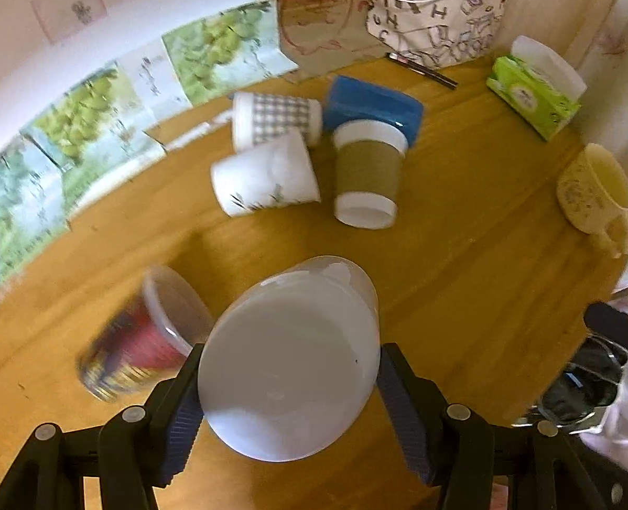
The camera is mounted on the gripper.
From the viewpoint of this photo, the surface at (147, 259) is 29 centimetres away.
The surface at (508, 339) has a depth from the camera of 26 centimetres.
Of the surface at (518, 175) and the surface at (378, 195), the more remote from the camera is the surface at (518, 175).
The depth of the surface at (503, 108) is 38 centimetres.
The distance of the surface at (435, 406) from the surface at (147, 259) is about 30 centimetres.
Going straight from the surface at (508, 339) to the surface at (503, 108) covers 33 centimetres.
Seen from the camera, the surface at (435, 406) lies at a depth of 8 centimetres.
